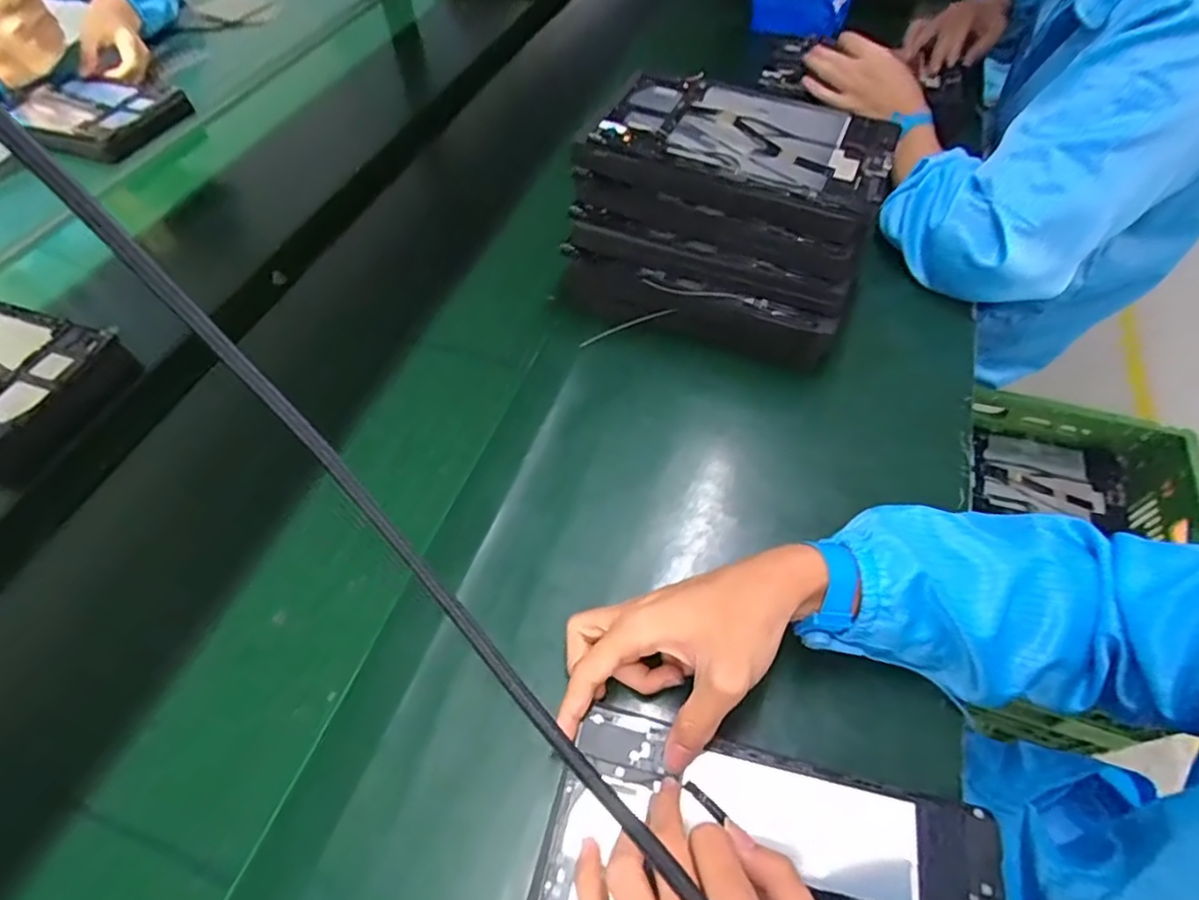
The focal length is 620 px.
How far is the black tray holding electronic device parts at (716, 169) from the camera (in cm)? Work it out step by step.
Endpoints: (606, 114), (888, 192)
True size: about 25.4 cm
Size in the image = sqrt((888 - 606)^2 + (192 - 114)^2) = 293 px
Distance from the camera = focal length * true size / size in the image = 620 * 25.4 / 293 = 53.7 cm
